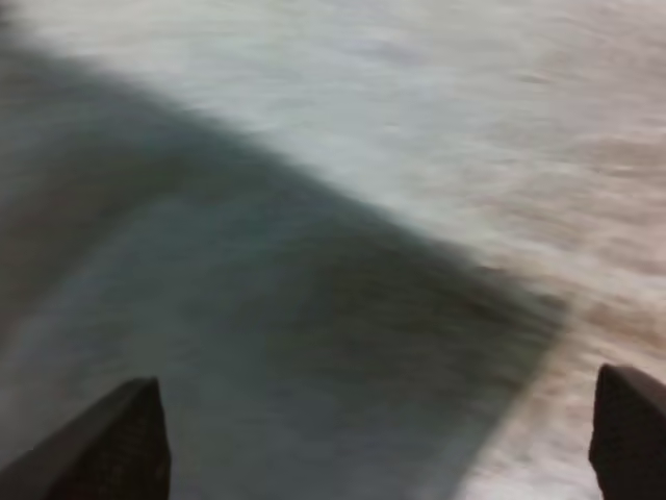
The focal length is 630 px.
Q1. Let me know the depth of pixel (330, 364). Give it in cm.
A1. 19.9cm

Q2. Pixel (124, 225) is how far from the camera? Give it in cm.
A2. 21.2cm

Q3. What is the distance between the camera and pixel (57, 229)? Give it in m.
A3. 0.218m

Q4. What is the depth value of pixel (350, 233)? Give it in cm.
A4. 19.5cm

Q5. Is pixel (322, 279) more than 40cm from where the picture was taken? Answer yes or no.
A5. no

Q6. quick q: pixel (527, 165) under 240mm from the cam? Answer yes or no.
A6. yes

